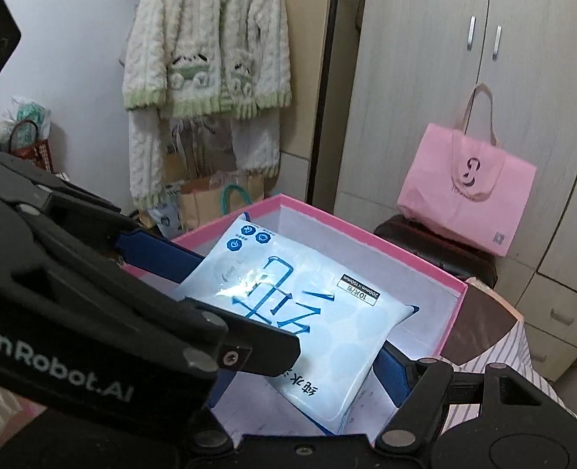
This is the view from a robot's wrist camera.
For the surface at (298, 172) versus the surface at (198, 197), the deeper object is the surface at (298, 172).
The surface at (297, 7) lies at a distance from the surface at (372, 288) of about 47 inches.
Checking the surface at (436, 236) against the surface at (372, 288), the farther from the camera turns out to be the surface at (436, 236).
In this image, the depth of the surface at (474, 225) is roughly 28 inches.
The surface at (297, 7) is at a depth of 38 inches.
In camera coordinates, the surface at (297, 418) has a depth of 9 inches.
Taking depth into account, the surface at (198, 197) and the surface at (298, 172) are 16 inches apart.
